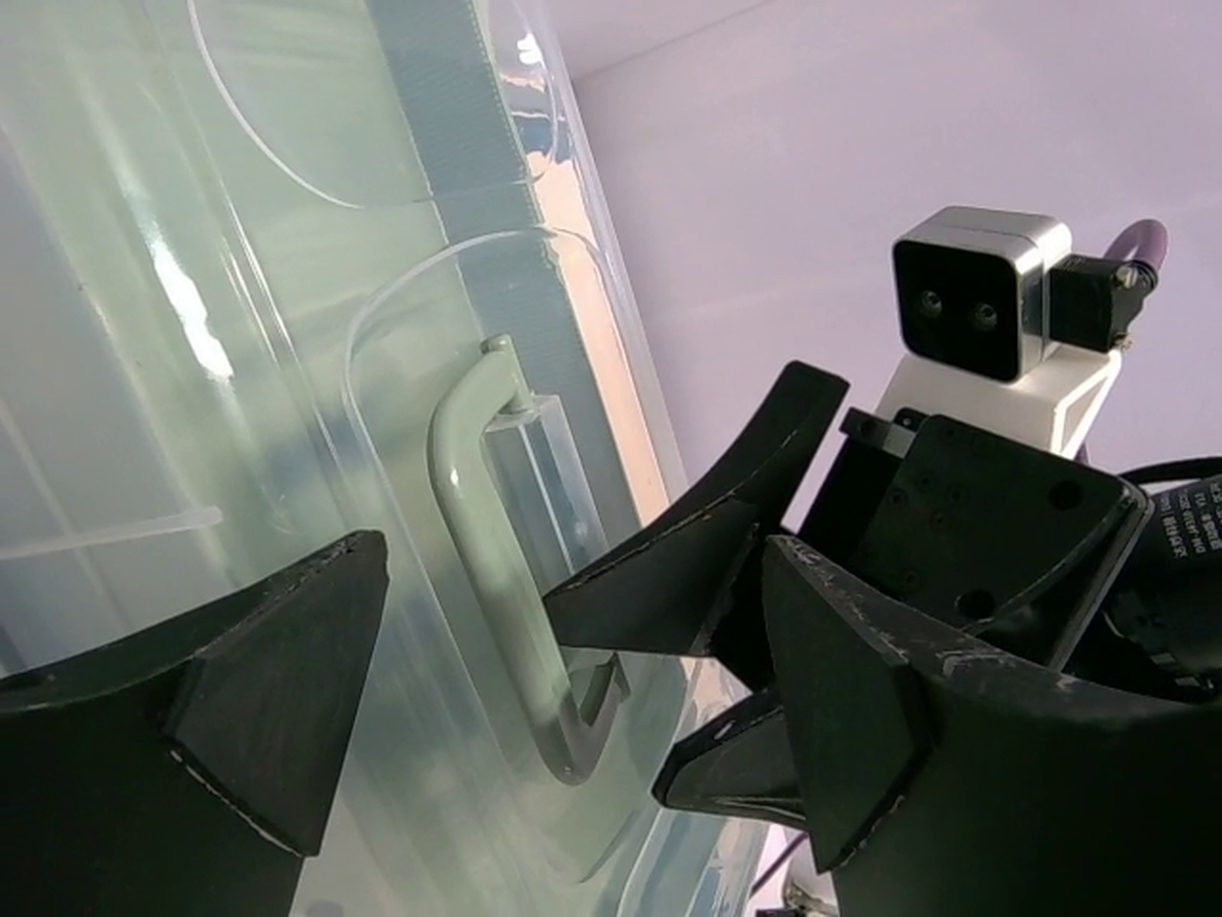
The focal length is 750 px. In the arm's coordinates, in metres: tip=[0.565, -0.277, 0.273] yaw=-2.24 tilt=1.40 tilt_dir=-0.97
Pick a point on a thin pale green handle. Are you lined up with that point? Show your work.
Thin pale green handle: pixel (569, 730)
Spot straight below the gripper: (392, 572)
Error right in the picture ≈ 0.057 m
Error up in the picture ≈ -0.034 m
Picture right, in the arm's axes = (cos(yaw), sin(yaw)) = (cos(-2.24), sin(-2.24)) = (-0.620, -0.784)
Picture up, in the arm's axes = (-sin(yaw), cos(yaw)) = (0.784, -0.620)
Move = error right * picture right + error up * picture up = 0.057 * (-0.620, -0.784) + (-0.034) * (0.784, -0.620) = (-0.062, -0.024) m
New position = tip + move = (0.565, -0.277) + (-0.062, -0.024) = (0.503, -0.301) m
Distance to move = sqrt((-0.062)^2 + (-0.024)^2) = 0.066 m
Lined up (within 0.02 m)? 0.066 >= 0.02, so no
